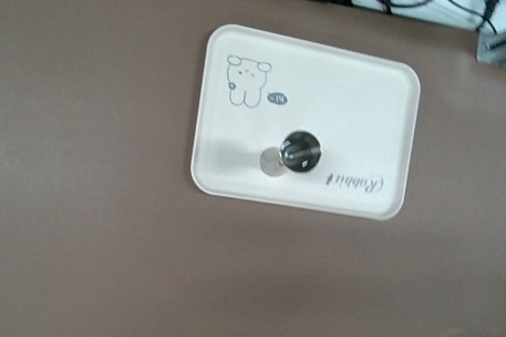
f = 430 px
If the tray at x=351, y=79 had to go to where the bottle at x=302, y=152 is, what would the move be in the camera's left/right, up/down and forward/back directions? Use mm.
left 86 mm, down 124 mm and back 130 mm
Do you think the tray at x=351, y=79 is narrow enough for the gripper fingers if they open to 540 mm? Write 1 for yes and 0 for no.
1
